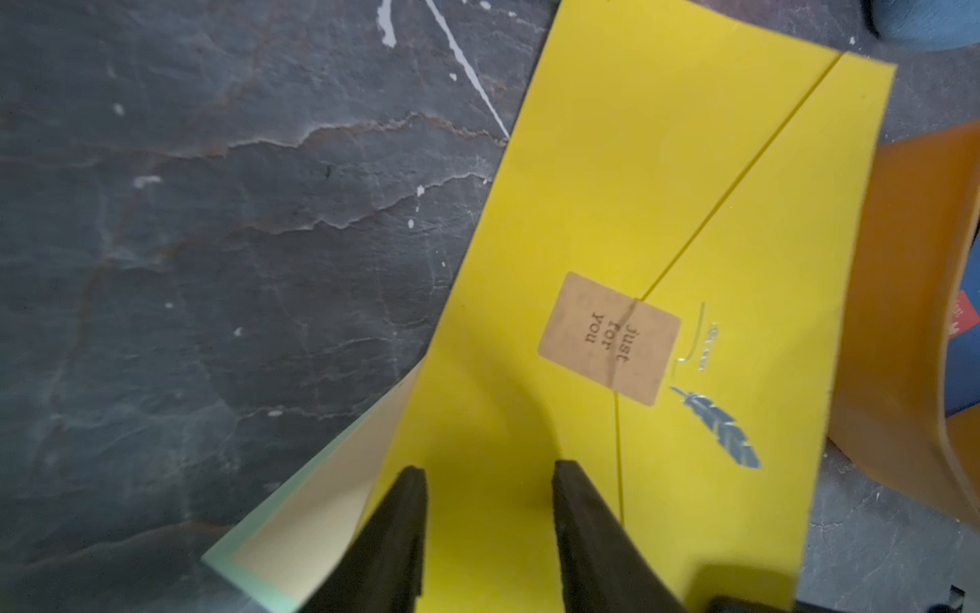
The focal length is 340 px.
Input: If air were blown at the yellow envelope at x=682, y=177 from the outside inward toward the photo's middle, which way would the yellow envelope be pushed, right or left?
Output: left
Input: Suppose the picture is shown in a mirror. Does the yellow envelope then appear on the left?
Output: yes
